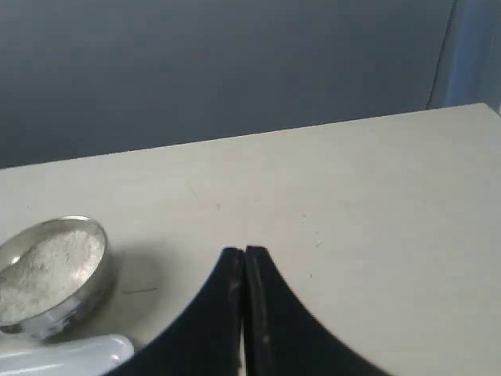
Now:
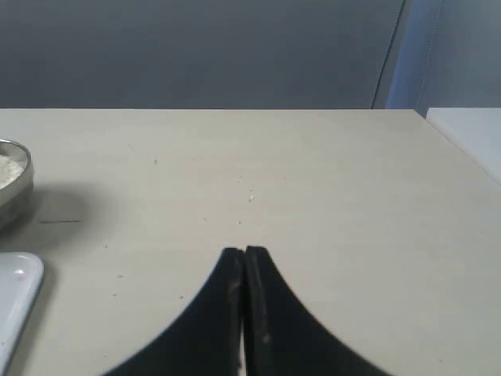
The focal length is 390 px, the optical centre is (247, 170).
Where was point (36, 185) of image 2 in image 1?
[114, 252]
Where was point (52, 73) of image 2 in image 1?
[108, 114]
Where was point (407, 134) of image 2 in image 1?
[476, 152]
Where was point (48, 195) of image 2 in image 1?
[125, 261]
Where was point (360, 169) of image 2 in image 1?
[429, 203]
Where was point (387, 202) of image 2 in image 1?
[463, 244]
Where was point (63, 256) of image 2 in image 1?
[148, 331]
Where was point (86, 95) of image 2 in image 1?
[141, 130]
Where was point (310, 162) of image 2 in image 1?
[373, 199]
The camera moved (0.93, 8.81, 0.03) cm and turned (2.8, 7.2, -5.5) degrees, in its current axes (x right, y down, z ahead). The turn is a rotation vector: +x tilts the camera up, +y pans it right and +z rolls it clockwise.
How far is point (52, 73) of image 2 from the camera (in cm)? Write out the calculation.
In image 1: (108, 114)
Lens distortion: small
Corrected for the turn = (108, 114) rotated by (-2.8, -7.2, 5.5) degrees = (57, 115)
Disparity in y = 115 - 73 = 42 px
Pixels from centre = 115 - 170 = -55 px
Depth = (focal length * move down - pixels from centre * move ahead) / disparity = (390 * 8.81 - (-55) * 0.03) / 42 = (3435.9 - (-1.65)) / 42 = 3437.55 / 42 = 81.8 cm
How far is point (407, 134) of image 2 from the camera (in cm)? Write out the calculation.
In image 1: (476, 152)
Lens distortion: small
Corrected for the turn = (476, 152) rotated by (-2.8, -7.2, 5.5) degrees = (414, 190)
Disparity in y = 190 - 134 = 56 px
Pixels from centre = 190 - 170 = 20 px
Depth = (focal length * move down - pixels from centre * move ahead) / disparity = (390 * 8.81 - 20 * 0.03) / 56 = (3435.9 - 0.6) / 56 = 3435.3 / 56 = 61.3 cm
